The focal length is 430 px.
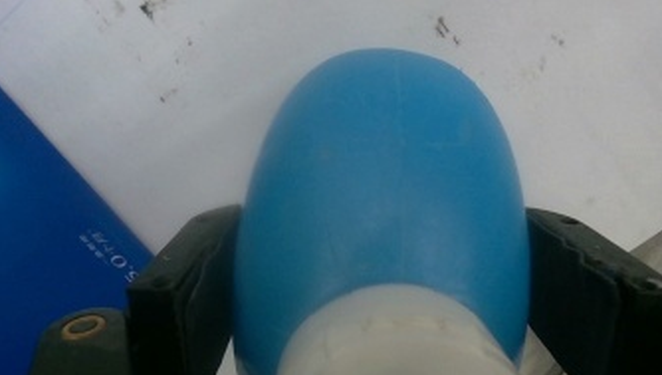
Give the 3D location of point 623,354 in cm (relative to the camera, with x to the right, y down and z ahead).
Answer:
(4.9, 2.8, 6.9)

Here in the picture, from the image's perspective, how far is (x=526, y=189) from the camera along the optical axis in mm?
232

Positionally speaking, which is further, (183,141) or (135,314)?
(183,141)

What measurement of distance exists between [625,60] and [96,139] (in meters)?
0.276

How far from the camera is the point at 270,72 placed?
0.725 feet

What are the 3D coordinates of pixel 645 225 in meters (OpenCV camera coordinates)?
(0.176, 0.021, 0.235)

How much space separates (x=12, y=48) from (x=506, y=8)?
247mm

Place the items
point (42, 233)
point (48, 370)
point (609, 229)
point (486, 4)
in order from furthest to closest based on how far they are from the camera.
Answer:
point (609, 229) > point (486, 4) > point (42, 233) > point (48, 370)

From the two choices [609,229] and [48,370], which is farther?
[609,229]

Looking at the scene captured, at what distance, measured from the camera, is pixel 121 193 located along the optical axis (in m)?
0.233

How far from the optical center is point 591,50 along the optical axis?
8.57 inches

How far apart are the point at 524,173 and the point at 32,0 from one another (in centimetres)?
26.4

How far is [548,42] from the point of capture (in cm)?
21.7

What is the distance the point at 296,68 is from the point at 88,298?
0.143 m

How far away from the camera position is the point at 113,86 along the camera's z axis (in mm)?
222

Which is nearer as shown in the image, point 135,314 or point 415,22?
point 135,314

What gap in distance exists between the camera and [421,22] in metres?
0.216

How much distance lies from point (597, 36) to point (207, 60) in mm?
197

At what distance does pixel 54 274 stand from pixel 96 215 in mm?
50

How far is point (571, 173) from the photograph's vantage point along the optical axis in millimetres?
230

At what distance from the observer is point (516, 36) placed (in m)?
0.217

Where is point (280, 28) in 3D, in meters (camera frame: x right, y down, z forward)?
(-0.025, -0.079, 0.217)

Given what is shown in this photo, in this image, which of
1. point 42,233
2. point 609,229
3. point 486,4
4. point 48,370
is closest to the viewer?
point 48,370
